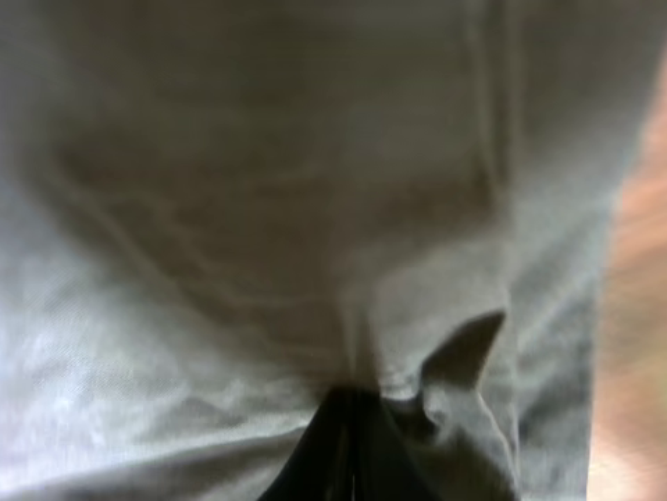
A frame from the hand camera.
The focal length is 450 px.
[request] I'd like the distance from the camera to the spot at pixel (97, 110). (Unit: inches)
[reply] 3 inches.
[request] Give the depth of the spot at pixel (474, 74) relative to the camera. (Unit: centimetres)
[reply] 6 centimetres.
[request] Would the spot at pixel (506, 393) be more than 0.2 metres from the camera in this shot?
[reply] No.
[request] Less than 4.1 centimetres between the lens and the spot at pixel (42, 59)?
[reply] No.
